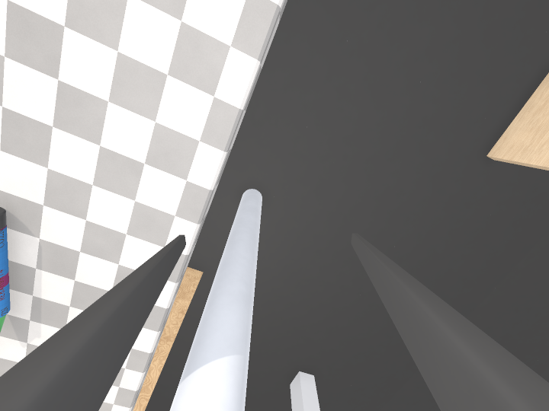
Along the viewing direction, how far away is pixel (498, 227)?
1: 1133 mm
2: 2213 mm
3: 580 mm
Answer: 1
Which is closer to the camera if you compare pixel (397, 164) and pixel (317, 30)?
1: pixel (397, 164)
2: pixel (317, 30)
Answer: 2
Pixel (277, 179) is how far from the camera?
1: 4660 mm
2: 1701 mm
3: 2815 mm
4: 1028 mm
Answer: 4
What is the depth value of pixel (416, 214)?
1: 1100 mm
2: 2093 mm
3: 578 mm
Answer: 1
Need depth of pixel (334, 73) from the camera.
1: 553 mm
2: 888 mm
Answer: 2
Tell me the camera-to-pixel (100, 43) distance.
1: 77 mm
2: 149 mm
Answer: 2
